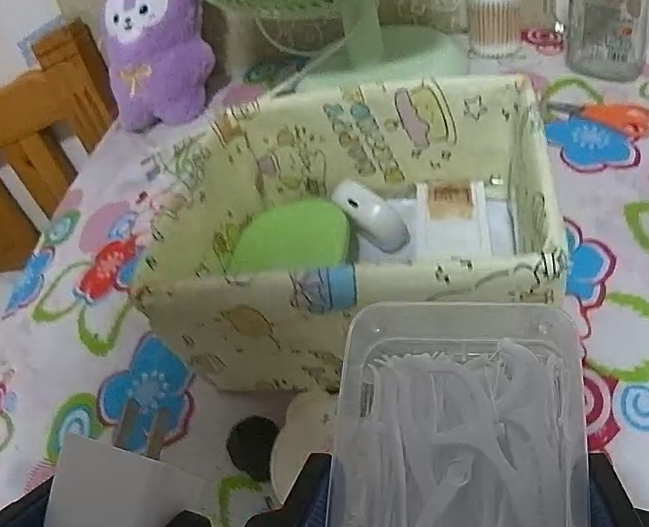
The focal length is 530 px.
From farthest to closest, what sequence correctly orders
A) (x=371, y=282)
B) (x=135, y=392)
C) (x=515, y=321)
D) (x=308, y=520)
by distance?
(x=135, y=392) → (x=371, y=282) → (x=515, y=321) → (x=308, y=520)

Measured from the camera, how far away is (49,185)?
0.763 metres

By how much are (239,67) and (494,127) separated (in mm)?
425

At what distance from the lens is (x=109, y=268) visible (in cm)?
43.1

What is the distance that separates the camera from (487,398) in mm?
121

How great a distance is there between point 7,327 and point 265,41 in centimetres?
42.6

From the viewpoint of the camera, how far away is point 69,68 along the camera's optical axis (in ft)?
1.964

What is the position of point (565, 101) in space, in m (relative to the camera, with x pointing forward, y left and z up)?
(0.420, -0.205, 0.151)

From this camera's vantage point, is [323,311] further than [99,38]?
No

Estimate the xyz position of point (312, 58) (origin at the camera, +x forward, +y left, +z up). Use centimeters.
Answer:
(54.5, 2.2, 22.1)

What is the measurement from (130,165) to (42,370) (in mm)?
248

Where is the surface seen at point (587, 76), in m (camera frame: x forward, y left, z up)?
(0.442, -0.241, 0.190)

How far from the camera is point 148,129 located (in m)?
0.594

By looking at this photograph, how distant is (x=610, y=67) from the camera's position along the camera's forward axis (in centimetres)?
41.6

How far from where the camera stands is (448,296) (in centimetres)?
20.4

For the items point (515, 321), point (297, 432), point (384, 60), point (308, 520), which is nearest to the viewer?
point (308, 520)

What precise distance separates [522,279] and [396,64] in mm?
354

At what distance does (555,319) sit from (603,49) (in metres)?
0.395

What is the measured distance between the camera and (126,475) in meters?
0.123

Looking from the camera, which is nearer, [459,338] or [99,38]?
[459,338]

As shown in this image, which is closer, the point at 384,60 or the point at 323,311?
the point at 323,311

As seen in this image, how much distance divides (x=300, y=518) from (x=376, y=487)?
29 millimetres

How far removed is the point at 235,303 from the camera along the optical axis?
8.85 inches
